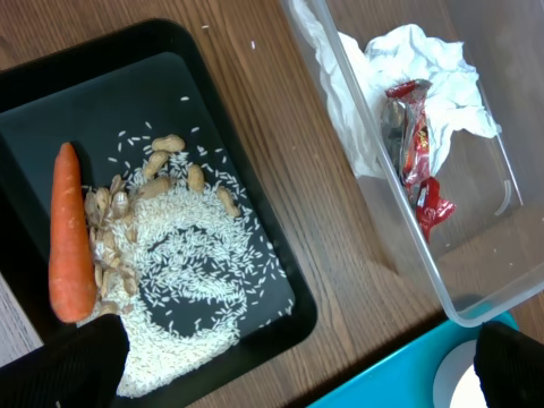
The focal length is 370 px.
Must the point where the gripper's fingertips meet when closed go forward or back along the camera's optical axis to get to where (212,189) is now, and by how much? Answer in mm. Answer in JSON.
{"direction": "forward", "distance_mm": 225}

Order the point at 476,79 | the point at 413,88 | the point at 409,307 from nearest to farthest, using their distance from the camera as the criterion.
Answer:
1. the point at 413,88
2. the point at 476,79
3. the point at 409,307

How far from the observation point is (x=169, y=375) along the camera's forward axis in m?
0.320

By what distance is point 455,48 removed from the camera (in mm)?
321

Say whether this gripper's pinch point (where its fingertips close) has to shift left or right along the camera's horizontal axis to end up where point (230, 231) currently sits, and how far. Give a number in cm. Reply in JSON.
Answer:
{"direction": "left", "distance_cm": 4.2}

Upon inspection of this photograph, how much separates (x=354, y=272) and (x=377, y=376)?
4.22 inches

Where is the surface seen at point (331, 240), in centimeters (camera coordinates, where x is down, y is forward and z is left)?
(3.5, 34.3, -5.6)

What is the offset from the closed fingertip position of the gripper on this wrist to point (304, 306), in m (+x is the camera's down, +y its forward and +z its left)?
(0.058, 0.235, -0.022)

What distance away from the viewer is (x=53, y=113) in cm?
30.0

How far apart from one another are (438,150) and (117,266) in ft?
0.964

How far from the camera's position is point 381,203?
329 mm

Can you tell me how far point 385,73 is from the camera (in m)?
0.319

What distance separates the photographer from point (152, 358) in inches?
12.48

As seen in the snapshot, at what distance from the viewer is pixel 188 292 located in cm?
32.1

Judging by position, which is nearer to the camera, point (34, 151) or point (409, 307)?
point (34, 151)

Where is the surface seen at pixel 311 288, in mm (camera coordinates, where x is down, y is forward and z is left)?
(79, 341, -37)

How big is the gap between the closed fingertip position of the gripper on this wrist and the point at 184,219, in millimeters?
236

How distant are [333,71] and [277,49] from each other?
63 mm

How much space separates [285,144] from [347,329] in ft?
0.607

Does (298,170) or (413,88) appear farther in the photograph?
(298,170)

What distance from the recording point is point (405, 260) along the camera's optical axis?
13.44 inches

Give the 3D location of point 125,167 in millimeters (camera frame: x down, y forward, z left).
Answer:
(-30, 308, 118)

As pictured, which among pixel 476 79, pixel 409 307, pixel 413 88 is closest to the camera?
pixel 413 88

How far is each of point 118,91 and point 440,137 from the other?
280 millimetres

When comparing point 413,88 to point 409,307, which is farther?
point 409,307

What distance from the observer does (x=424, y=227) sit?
307mm

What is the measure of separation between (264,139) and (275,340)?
0.176 meters
